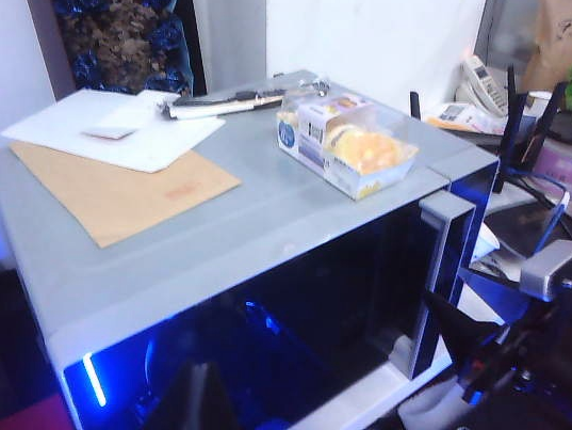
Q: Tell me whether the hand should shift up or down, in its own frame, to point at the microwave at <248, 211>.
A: It's down.
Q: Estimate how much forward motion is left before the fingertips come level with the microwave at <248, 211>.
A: Something like 293 millimeters.
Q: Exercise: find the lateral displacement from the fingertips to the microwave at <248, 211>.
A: 8 millimeters to the right, more or less.
